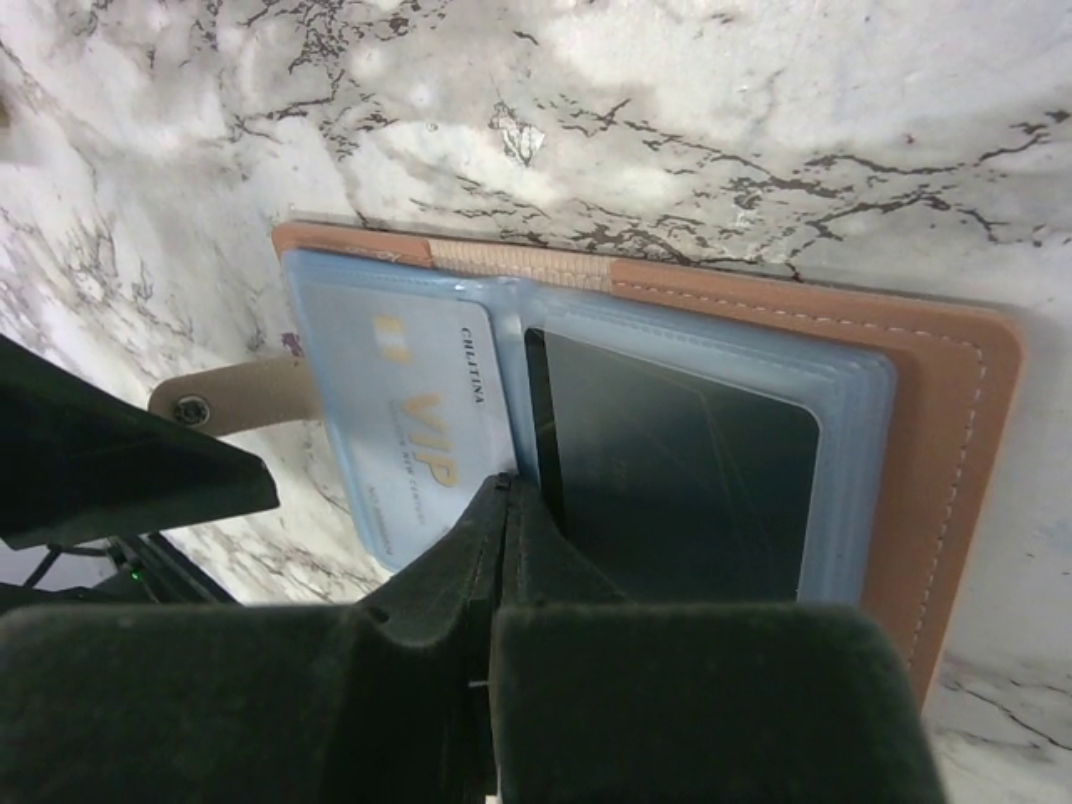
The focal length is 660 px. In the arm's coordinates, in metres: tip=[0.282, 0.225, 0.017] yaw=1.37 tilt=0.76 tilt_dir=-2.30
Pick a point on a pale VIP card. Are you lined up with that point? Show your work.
Pale VIP card: at (427, 436)
Going straight down, the gripper lands at: (531, 480)
Error right in the picture ≈ -0.022 m
Error up in the picture ≈ 0.010 m
Picture right, in the arm's axes = (cos(yaw), sin(yaw)) = (cos(1.37), sin(1.37)) = (0.199, 0.980)
Picture up, in the arm's axes = (-sin(yaw), cos(yaw)) = (-0.980, 0.199)
Move = error right * picture right + error up * picture up = -0.022 * (0.199, 0.980) + 0.010 * (-0.980, 0.199) = (-0.014, -0.020) m
Goal = tip + move = (0.282, 0.225) + (-0.014, -0.020) = (0.268, 0.205) m
Length of the move = sqrt((-0.014)^2 + (-0.020)^2) = 0.024 m
Lined up (within 0.02 m)? 0.024 >= 0.02, so no
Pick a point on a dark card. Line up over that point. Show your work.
Dark card: at (670, 469)
Going straight down, the gripper lands at: (531, 480)
Error right in the picture ≈ 0.041 m
Error up in the picture ≈ 0.028 m
Picture right, in the arm's axes = (cos(yaw), sin(yaw)) = (cos(1.37), sin(1.37)) = (0.199, 0.980)
Picture up, in the arm's axes = (-sin(yaw), cos(yaw)) = (-0.980, 0.199)
Move = error right * picture right + error up * picture up = 0.041 * (0.199, 0.980) + 0.028 * (-0.980, 0.199) = (-0.019, 0.046) m
Goal = tip + move = (0.282, 0.225) + (-0.019, 0.046) = (0.263, 0.271) m
Length of the move = sqrt((-0.019)^2 + 0.046^2) = 0.050 m
Lined up before moving (within 0.02 m)? 0.050 >= 0.02, so no
